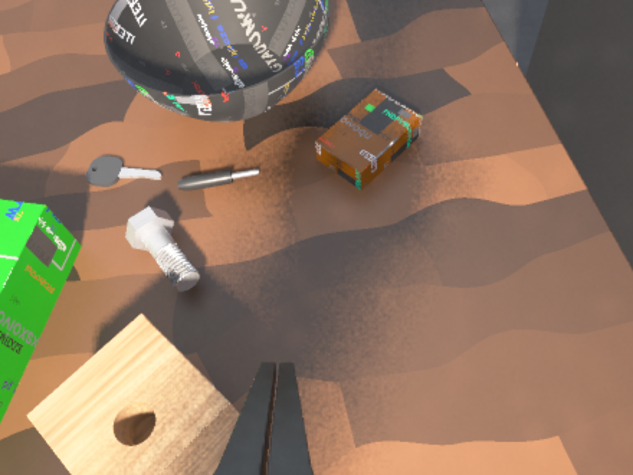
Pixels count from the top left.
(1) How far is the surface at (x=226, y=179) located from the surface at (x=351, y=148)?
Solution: About 3.2 inches
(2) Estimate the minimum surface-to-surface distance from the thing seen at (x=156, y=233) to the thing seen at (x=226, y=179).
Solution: About 0.9 inches
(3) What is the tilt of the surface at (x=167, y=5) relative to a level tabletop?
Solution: About 62°
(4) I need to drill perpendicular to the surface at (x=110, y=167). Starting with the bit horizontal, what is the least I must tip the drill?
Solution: About 90°
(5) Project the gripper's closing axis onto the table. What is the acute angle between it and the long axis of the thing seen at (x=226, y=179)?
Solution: About 9°
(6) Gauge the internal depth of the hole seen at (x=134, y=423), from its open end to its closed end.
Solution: About 0.9 inches
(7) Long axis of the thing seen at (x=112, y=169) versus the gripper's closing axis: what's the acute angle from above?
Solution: About 10°
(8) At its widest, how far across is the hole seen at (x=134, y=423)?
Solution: About 0.7 inches
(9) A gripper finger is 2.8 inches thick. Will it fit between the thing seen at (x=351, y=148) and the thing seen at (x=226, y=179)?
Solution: No
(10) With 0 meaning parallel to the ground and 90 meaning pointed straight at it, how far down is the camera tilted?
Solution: About 58°
